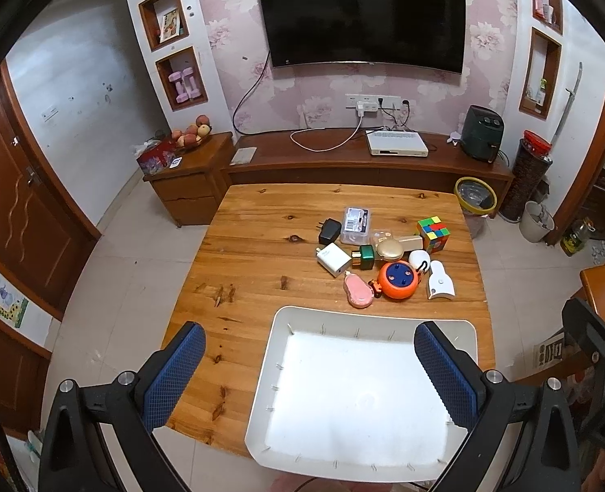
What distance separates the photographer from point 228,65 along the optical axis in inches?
44.81

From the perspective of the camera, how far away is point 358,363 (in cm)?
36.9

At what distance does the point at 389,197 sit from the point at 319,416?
0.51 m

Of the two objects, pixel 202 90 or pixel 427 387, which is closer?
pixel 427 387

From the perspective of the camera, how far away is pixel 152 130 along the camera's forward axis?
87.64 inches

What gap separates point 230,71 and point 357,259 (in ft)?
4.51

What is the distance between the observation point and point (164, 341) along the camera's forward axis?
0.43 meters

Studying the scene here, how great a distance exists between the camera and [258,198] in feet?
2.13

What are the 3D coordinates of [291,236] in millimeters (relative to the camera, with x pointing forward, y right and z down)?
(553, -25, -20)

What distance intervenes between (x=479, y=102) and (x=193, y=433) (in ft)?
6.28

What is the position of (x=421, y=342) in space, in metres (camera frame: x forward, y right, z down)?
(0.096, 0.052, 0.043)

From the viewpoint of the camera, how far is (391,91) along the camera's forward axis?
1.18m

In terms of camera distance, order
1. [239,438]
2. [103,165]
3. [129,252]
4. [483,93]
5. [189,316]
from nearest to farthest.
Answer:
[239,438] < [189,316] < [483,93] < [129,252] < [103,165]

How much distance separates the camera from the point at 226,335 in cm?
42.5

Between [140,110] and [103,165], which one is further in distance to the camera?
[140,110]

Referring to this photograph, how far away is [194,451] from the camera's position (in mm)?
757

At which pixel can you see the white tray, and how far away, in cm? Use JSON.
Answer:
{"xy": [266, 371], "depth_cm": 31.9}

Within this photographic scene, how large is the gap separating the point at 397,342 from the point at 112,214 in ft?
8.24
